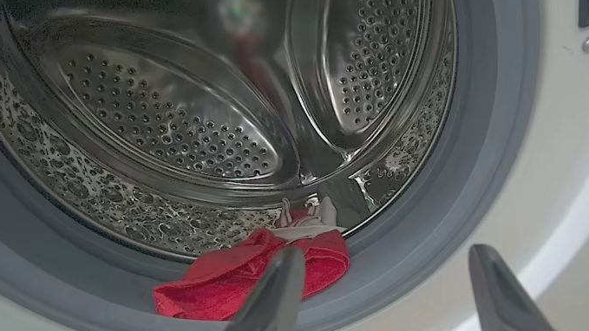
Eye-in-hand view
Operator: how far apart pixel (473, 70) and the grey rubber seal seen at (429, 243)
Use m. Leave out the unit.
Robot: 0.113
Operator: Check whether the distance from the camera to the grey rubber seal seen at (429, 243) exceeds 0.1 m.
Robot: yes
Operator: In terms of depth, which comes first from the camera: pixel (559, 94) or pixel (350, 21)?
Robot: pixel (559, 94)
Operator: What depth does the camera see pixel (473, 70) at? Use m. Leave out the unit.
Robot: 0.223
